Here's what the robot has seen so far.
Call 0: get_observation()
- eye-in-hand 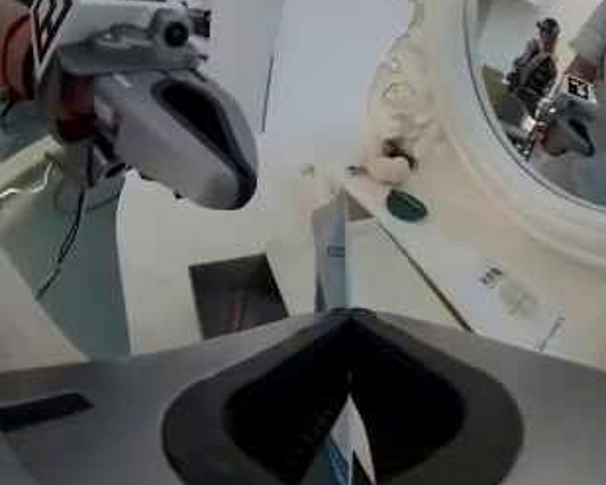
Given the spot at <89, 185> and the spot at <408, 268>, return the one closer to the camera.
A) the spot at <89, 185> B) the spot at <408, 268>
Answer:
A) the spot at <89, 185>
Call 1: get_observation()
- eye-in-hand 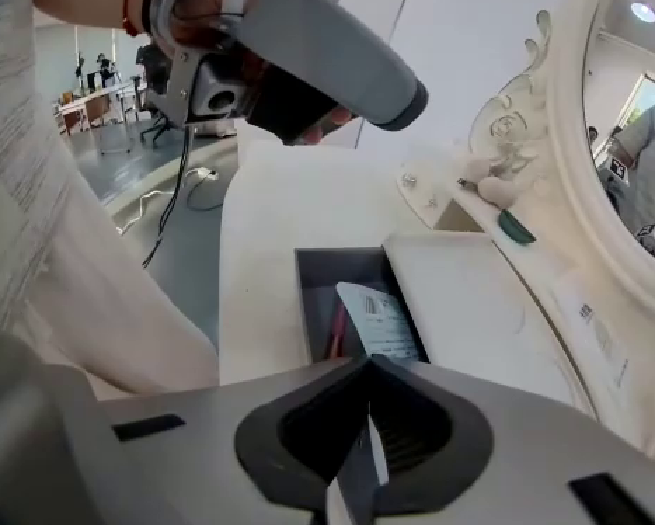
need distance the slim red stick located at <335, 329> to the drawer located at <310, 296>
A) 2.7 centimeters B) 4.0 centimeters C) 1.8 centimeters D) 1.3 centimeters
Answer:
B) 4.0 centimeters
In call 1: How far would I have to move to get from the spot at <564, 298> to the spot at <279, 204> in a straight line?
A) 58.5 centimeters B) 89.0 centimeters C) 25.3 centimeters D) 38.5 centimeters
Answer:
D) 38.5 centimeters
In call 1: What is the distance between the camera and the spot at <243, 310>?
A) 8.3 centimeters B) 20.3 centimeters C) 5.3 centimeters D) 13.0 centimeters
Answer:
B) 20.3 centimeters
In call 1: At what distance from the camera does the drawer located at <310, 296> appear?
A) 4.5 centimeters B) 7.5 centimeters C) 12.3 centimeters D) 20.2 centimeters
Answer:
D) 20.2 centimeters
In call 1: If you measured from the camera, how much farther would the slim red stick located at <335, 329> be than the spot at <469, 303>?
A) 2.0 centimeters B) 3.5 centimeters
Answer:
B) 3.5 centimeters
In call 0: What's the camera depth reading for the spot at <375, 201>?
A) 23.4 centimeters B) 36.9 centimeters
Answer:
B) 36.9 centimeters
